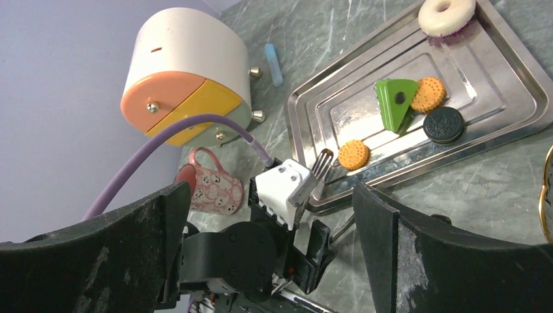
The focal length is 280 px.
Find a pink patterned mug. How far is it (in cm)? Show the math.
Location: (218, 195)
Opposite edges: (186, 164), (232, 213)
Span in the image = √((232 − 186)² + (213 − 164)²) = 67 px
True span ≈ 13.5 cm
Depth = focal length × true span / span in the image = 280 × 13.5 / 67 = 56.4 cm
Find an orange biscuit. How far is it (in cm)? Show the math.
Location: (354, 152)
Opposite edges: (342, 166), (364, 144)
Span in the image = √((364 − 342)² + (166 − 144)²) = 31 px
True span ≈ 4.7 cm
Depth = focal length × true span / span in the image = 280 × 4.7 / 31 = 42.5 cm
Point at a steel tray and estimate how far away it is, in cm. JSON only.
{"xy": [494, 77], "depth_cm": 34.3}
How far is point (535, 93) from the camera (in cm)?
31.2
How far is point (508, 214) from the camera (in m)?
0.30
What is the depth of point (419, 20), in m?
0.40
